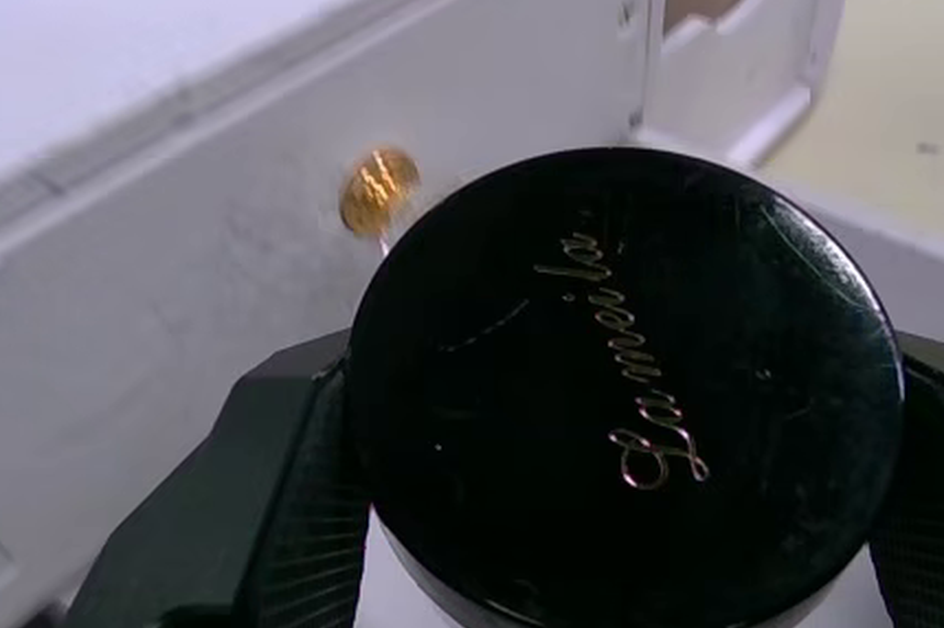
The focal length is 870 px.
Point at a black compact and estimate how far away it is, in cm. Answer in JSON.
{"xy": [628, 383], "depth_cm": 7.5}
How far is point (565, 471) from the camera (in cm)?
7.1
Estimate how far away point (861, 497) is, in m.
0.070
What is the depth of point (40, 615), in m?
0.114
